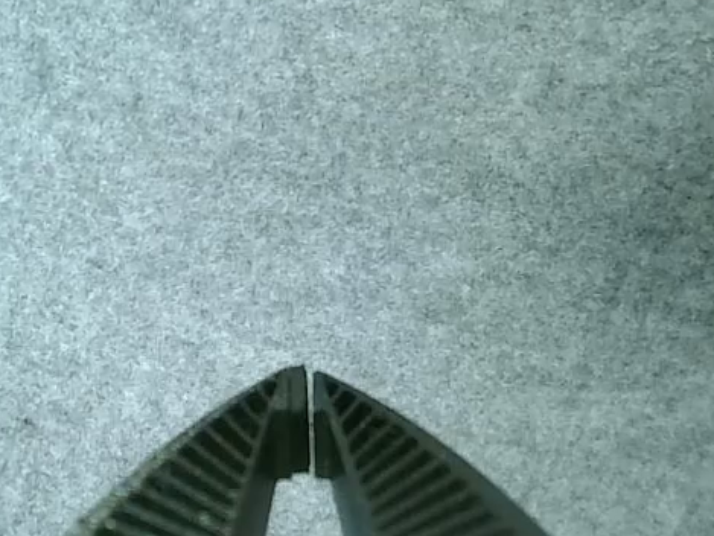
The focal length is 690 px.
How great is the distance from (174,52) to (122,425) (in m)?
0.172

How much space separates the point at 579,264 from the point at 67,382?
0.766 ft

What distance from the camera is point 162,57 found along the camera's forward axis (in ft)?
1.028

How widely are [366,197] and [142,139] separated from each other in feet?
0.356

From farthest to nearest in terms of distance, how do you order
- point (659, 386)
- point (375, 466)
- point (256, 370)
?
point (256, 370) > point (659, 386) > point (375, 466)

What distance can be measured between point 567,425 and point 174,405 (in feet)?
0.553

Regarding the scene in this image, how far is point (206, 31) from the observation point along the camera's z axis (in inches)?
12.19

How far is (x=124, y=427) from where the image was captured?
0.312 m

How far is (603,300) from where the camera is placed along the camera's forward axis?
27.3 centimetres

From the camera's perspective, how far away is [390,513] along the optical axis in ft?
0.306

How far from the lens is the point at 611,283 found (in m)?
0.273

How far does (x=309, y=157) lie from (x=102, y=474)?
0.566ft

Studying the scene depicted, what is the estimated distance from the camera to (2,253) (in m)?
0.326

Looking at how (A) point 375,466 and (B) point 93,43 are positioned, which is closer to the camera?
(A) point 375,466

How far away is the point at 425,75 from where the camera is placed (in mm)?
289

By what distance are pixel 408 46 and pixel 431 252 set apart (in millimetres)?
87

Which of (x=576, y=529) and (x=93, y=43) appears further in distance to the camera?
(x=93, y=43)

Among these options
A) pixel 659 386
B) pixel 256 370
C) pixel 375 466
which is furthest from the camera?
pixel 256 370

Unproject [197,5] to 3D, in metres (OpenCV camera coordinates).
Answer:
(-0.072, -0.119, 0.311)

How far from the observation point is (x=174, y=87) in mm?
312

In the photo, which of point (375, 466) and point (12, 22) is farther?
point (12, 22)

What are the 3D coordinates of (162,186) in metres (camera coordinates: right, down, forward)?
(-0.089, -0.037, 0.312)

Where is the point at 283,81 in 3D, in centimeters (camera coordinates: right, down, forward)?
(-3.2, -8.2, 30.2)
